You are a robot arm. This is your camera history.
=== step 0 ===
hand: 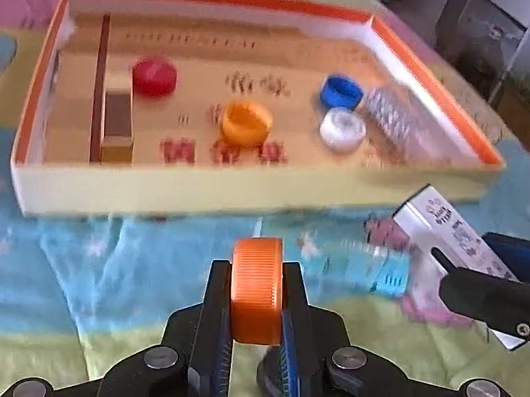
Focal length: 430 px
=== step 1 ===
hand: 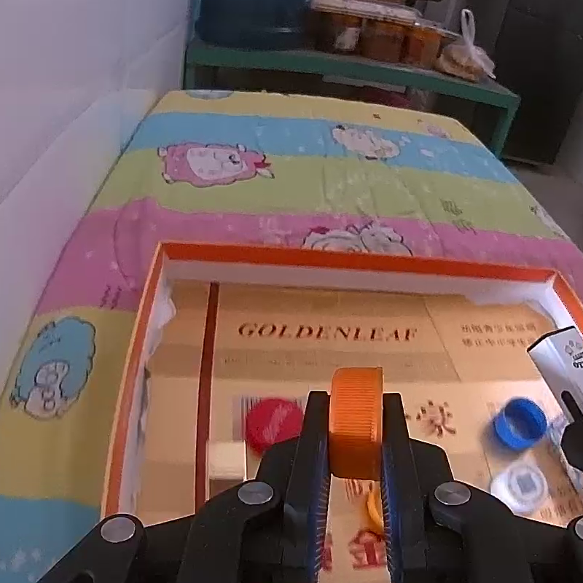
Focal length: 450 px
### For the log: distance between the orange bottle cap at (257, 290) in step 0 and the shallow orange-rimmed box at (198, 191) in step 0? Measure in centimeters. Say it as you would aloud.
eleven centimetres

